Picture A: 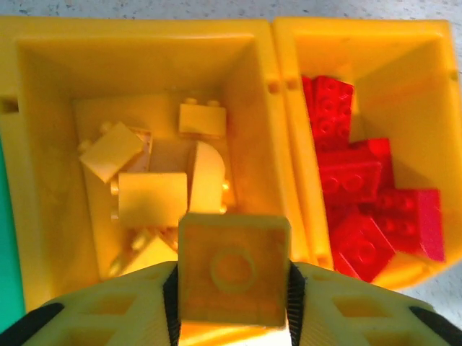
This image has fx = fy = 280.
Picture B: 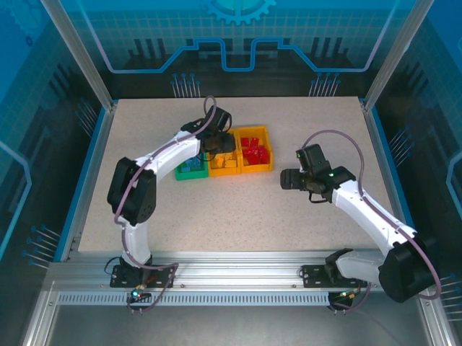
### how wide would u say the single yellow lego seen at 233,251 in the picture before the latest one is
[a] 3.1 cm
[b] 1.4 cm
[a]

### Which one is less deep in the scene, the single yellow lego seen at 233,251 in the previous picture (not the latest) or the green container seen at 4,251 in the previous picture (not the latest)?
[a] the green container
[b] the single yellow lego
[b]

